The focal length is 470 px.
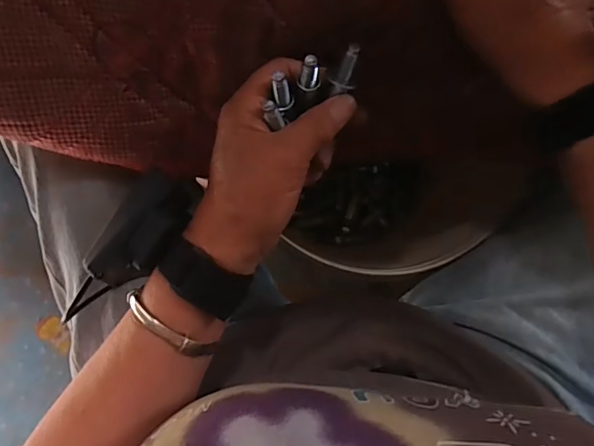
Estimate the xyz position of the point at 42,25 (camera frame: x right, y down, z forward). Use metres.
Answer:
(-0.145, -0.112, 0.245)

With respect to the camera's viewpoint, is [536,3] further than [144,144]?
No

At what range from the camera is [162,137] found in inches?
11.95

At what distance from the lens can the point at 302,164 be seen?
0.254m

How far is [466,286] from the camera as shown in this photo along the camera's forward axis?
0.411 metres

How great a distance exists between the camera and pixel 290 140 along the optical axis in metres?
0.251

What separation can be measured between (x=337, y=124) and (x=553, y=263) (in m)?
0.232

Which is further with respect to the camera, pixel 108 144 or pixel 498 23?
pixel 108 144

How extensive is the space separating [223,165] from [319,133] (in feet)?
0.187

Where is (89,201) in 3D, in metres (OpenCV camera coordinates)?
(-0.149, -0.016, 0.323)

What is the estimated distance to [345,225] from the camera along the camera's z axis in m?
0.608

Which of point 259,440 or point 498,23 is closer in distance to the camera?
point 259,440

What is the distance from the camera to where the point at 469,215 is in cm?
49.4

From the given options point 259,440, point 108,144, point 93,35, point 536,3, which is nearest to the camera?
point 259,440

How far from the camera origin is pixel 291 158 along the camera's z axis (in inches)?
9.83

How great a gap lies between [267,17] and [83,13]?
10.8cm

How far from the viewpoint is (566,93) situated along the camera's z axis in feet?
0.750

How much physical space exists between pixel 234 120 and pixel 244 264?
0.264 feet

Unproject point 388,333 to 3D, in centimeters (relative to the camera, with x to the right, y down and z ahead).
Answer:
(5.7, 6.9, 31.3)

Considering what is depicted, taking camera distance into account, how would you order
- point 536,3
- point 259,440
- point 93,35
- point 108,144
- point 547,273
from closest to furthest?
point 259,440 → point 536,3 → point 93,35 → point 108,144 → point 547,273

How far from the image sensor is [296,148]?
0.825ft

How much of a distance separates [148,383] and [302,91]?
0.589 feet

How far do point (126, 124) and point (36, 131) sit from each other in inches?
2.11
